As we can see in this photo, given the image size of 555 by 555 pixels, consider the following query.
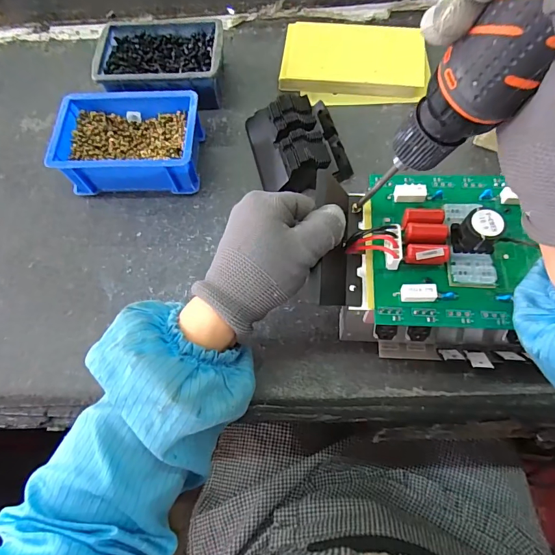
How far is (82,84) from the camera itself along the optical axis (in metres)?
0.522

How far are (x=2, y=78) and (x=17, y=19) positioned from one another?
0.116 metres

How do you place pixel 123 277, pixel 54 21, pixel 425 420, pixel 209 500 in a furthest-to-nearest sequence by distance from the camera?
pixel 54 21 > pixel 209 500 > pixel 123 277 > pixel 425 420

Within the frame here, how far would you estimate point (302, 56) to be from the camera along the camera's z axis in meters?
0.488

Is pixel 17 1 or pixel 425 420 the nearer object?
pixel 425 420

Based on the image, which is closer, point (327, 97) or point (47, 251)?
point (47, 251)

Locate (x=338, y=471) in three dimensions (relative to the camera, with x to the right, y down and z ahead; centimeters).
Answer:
(7.5, 23.8, 48.3)

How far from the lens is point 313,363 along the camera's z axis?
0.354 metres

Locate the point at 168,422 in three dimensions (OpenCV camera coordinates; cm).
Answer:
(-6.6, 8.8, 23.8)

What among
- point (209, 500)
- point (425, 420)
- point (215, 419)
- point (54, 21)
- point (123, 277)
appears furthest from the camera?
point (54, 21)

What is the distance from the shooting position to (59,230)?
0.419 m

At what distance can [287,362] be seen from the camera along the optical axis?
1.165 feet

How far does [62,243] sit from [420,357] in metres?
0.373

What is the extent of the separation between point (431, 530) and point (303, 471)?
0.506ft

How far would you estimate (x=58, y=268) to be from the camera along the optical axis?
40.0 cm

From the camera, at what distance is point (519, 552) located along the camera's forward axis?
43.2 centimetres

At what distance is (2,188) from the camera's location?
17.39 inches

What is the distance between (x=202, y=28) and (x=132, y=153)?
182 millimetres

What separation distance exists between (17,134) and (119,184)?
0.544 ft

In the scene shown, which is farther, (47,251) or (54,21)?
(54,21)

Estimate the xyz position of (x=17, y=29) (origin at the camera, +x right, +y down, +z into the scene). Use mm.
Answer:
(-368, -351, 558)

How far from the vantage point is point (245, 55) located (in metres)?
0.525

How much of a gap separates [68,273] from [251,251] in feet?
0.798
